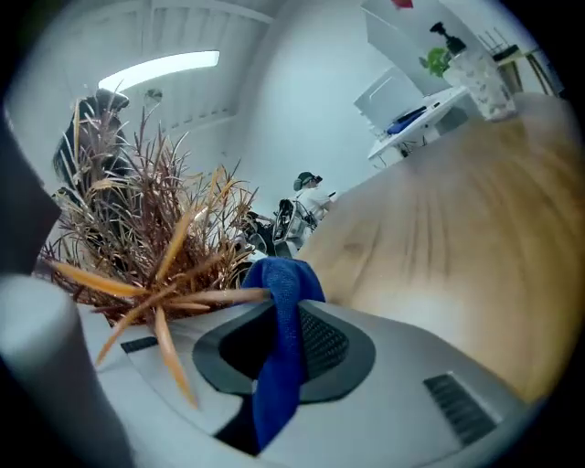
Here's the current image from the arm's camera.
What's the z-distance of the spot at pixel (260, 310) from the camera? No need to be exact.
=> Around 8 centimetres.
camera to the spot at pixel (324, 311) distance pls
No need to be exact.
=> Around 8 centimetres.
Of the spot at pixel (292, 341) and the spot at pixel (349, 342), which sits deeper in the scene?
=> The spot at pixel (292, 341).
Check: the spot at pixel (234, 320) nearer than 3.1 centimetres to camera?
=> No.
